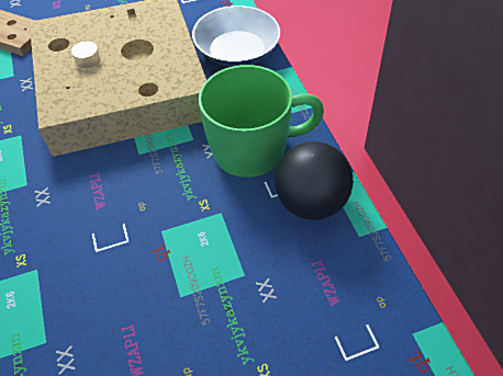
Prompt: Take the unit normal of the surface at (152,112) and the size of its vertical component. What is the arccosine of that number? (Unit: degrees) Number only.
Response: 90

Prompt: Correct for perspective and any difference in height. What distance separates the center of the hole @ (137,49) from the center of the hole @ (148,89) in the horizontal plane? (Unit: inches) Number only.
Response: 2.4

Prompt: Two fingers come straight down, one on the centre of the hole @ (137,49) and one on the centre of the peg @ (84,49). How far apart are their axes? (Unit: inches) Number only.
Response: 1.9

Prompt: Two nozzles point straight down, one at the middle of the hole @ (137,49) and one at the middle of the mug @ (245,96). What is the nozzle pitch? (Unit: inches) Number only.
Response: 6.0

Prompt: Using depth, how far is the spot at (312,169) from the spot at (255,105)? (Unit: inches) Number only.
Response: 5.0

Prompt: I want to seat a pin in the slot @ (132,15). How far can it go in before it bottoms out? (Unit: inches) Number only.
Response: 0.3

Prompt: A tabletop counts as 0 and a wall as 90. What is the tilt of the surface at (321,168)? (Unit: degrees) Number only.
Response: 20

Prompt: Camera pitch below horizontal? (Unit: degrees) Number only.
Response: 54

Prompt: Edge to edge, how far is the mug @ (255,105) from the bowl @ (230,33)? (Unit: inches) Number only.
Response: 2.5

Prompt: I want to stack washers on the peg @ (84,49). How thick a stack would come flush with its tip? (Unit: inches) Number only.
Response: 0.5

